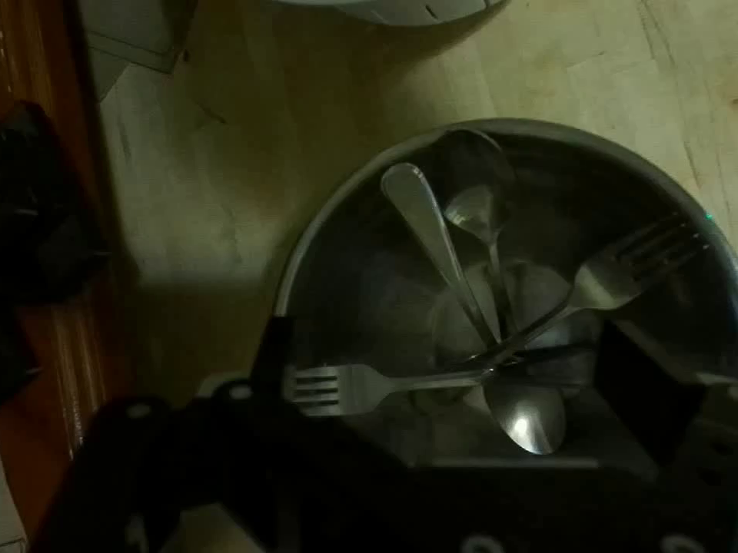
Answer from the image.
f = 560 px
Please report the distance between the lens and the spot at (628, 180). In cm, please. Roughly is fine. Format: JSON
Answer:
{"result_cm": 24}
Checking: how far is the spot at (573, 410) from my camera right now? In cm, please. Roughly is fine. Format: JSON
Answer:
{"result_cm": 34}
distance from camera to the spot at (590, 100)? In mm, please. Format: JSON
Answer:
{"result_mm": 352}
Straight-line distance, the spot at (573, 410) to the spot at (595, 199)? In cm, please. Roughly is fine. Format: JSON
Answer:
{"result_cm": 14}
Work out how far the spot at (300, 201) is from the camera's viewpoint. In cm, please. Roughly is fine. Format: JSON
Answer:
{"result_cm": 42}
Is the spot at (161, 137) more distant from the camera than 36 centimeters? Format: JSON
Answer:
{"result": true}
